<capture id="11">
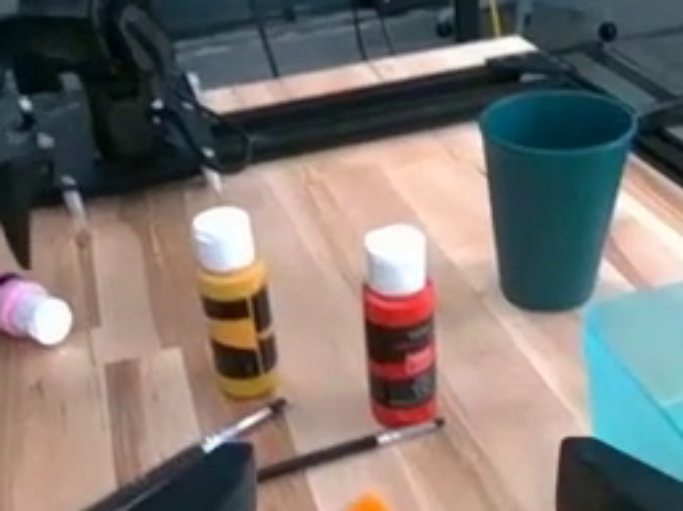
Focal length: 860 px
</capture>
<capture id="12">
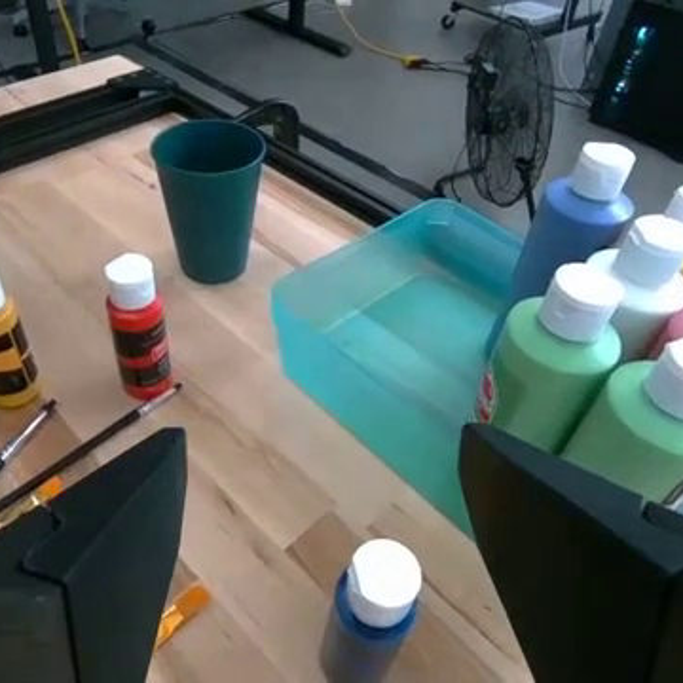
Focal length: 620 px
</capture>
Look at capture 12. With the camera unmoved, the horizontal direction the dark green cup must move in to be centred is right.
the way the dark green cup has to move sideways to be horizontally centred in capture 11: left.
